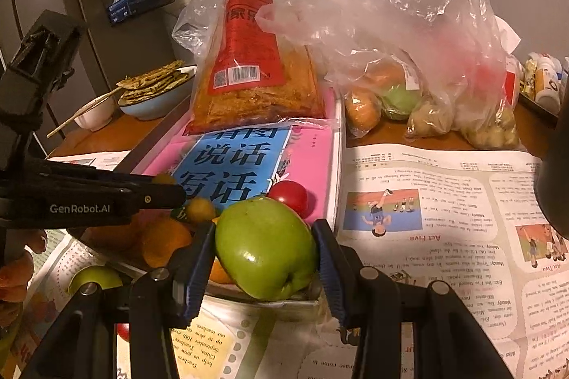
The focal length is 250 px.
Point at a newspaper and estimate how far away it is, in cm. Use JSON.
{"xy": [461, 218], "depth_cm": 14.6}
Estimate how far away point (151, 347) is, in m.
0.04
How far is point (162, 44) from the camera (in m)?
1.19
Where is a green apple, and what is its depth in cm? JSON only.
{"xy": [267, 250], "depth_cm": 9.3}
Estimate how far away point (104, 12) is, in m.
0.76
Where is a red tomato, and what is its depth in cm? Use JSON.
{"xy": [289, 193], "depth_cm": 17.0}
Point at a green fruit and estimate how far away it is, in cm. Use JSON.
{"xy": [104, 275], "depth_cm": 13.8}
